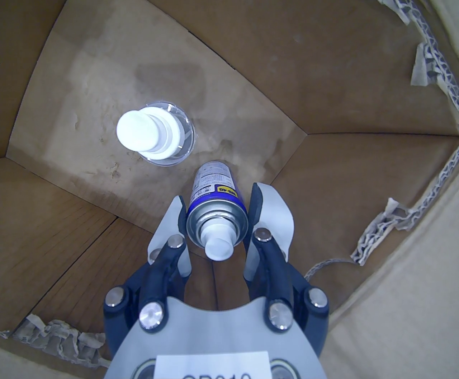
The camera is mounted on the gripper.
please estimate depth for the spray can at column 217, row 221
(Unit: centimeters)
9.7
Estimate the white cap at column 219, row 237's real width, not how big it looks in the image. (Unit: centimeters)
1.9
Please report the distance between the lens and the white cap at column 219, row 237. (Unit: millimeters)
88
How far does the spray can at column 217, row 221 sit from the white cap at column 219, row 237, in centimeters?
1.0
